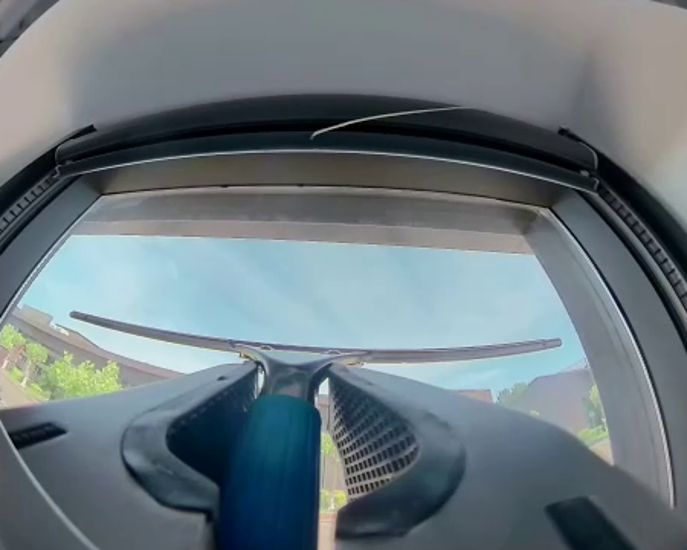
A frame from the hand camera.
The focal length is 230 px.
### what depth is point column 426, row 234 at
Around 29.1 cm.

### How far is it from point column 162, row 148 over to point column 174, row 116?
Around 5.1 cm.

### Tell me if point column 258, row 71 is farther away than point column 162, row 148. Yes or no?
Yes.

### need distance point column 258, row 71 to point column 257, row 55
Around 2.1 cm.

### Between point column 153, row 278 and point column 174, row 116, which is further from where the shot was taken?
Point column 153, row 278.

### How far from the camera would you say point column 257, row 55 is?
Around 20.9 cm.

